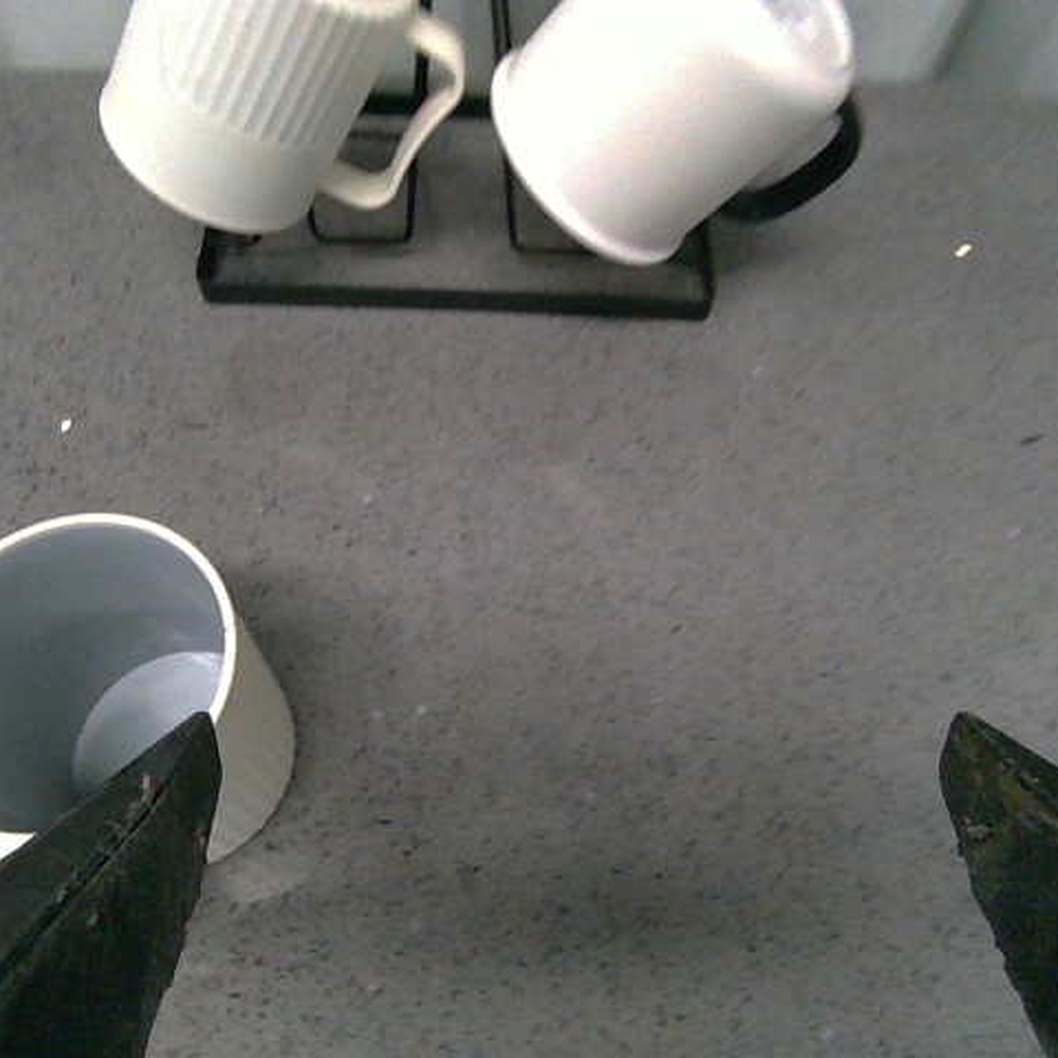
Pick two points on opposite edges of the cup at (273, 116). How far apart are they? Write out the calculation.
Real size ~ 12.1 cm
Edge pixels: (100, 116), (446, 116)
Size in pixels = 446 - 100 = 346 px
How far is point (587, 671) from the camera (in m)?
0.310
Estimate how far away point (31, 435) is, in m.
0.350
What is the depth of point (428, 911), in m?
0.272
